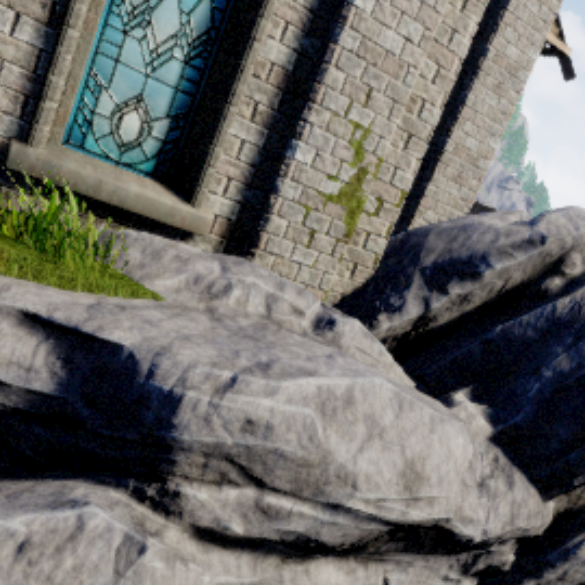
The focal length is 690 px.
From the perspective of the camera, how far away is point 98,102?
6.57m

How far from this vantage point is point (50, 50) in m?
6.17

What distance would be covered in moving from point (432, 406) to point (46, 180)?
3652 millimetres

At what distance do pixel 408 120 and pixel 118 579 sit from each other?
5.35 meters

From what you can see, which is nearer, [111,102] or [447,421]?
[447,421]

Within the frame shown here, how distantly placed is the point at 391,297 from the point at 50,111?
144 inches

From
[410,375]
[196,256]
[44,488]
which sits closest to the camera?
[44,488]

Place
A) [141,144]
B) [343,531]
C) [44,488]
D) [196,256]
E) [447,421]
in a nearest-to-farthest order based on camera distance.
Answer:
[44,488], [343,531], [447,421], [196,256], [141,144]

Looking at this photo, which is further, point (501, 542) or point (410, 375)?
point (410, 375)

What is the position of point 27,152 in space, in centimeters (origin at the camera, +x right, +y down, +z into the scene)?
(-208, -108, 619)

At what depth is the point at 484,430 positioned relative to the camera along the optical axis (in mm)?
6920

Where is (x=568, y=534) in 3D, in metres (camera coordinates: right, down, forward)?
(3.15, 2.76, 7.26)

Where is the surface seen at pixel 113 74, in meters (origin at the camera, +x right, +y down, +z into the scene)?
(-1.47, -1.83, 6.54)

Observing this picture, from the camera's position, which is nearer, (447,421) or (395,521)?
(395,521)

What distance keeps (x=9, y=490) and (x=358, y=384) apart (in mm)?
2397

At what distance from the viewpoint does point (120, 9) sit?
21.1 feet

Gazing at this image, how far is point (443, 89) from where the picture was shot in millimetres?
7505

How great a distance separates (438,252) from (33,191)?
4.12 m

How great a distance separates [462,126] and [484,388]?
202 inches

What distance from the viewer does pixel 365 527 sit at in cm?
510

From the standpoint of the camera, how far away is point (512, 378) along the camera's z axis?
7.36m

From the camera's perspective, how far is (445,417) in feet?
19.1

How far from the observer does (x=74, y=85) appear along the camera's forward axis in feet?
20.9
